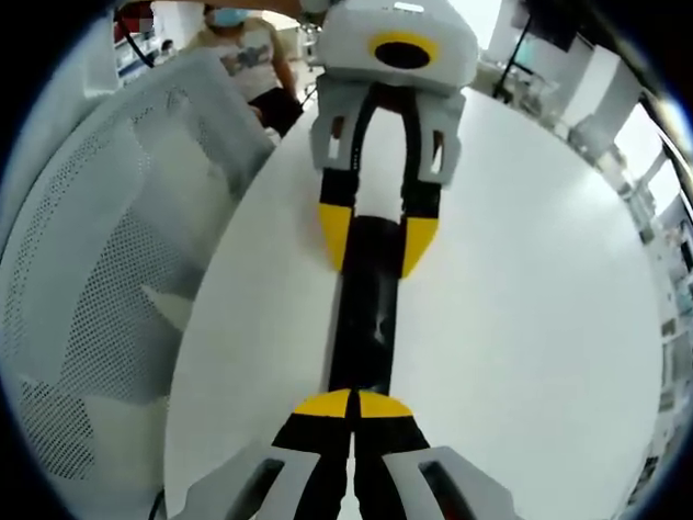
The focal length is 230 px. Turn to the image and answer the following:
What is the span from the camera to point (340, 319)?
14.3 cm

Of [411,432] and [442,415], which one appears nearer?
[411,432]

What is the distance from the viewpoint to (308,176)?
21.2 centimetres

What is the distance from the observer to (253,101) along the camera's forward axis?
827 mm

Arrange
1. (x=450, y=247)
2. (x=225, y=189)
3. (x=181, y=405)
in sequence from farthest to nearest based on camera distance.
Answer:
(x=225, y=189) > (x=450, y=247) > (x=181, y=405)

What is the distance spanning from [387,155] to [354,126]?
12.5cm

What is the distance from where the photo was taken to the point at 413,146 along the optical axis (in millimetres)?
126

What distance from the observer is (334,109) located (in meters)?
0.12

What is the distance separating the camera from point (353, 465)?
0.11 meters

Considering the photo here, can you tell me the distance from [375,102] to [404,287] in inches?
5.21

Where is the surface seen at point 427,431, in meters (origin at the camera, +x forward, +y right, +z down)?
(0.117, 0.054, 0.114)

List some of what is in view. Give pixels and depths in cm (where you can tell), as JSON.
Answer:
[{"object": "mesh chair", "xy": [95, 271]}, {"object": "person", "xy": [243, 57]}, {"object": "remote", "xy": [370, 305], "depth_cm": 14.4}]

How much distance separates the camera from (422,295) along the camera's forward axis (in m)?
0.16

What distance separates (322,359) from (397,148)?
232 mm

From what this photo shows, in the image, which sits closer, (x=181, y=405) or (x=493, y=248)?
(x=181, y=405)

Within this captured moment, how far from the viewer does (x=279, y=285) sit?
0.16 metres

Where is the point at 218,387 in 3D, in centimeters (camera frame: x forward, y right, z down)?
(12.3, -8.8, 8.5)

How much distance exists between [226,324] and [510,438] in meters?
0.24
